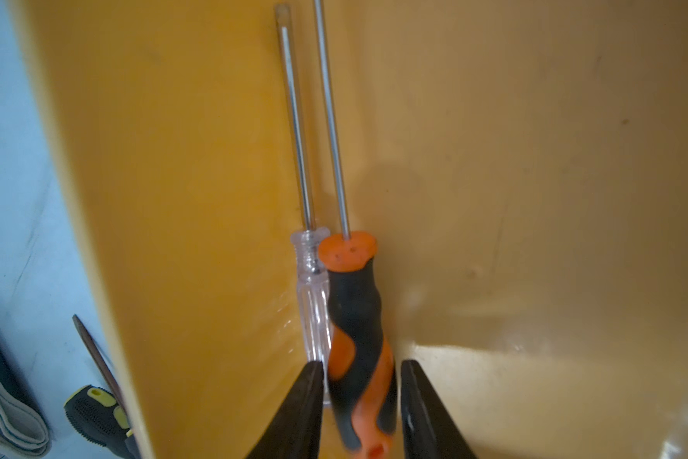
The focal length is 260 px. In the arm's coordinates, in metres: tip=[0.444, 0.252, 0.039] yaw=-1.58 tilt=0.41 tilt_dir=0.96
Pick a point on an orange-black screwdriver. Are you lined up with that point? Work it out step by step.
Orange-black screwdriver: at (356, 316)
Going straight down, the gripper lands at: (364, 375)
Error right in the picture ≈ 0.000 m
Error up in the picture ≈ 0.026 m
Picture right, in the arm's axes = (cos(yaw), sin(yaw)) = (cos(-1.58), sin(-1.58)) = (-0.009, -1.000)
Picture up, in the arm's axes = (-sin(yaw), cos(yaw)) = (1.000, -0.009)
Move = error right * picture right + error up * picture up = 0.000 * (-0.009, -1.000) + 0.026 * (1.000, -0.009) = (0.026, 0.000) m
New position = tip + move = (0.444, 0.252) + (0.026, 0.000) = (0.470, 0.252) m
Distance to move = sqrt(0.026^2 + 0.000^2) = 0.026 m
Lined up (within 0.02 m)? 0.026 >= 0.02, so no
